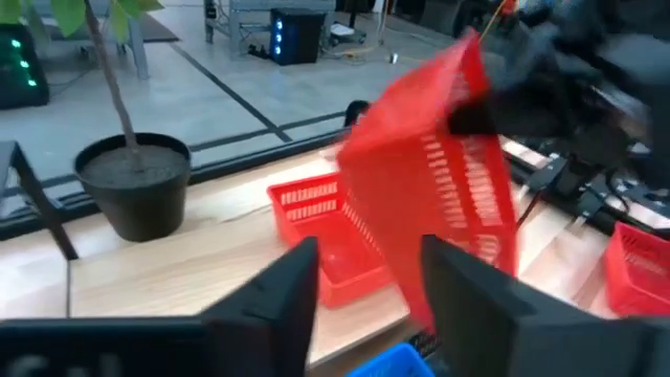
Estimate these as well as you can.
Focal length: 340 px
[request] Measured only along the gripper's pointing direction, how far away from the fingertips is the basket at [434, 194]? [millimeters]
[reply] Roughly 33 mm
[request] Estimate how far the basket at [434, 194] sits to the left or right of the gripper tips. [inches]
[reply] Right: 1.1 in
